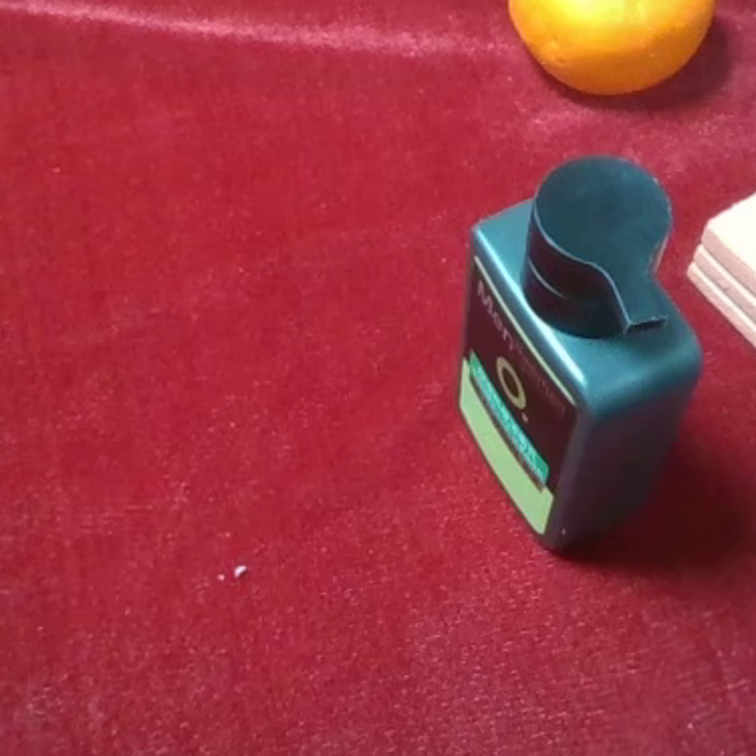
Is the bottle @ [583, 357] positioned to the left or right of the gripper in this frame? Right, I think.
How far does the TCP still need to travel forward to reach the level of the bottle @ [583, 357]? 16.9 cm along the approach axis.
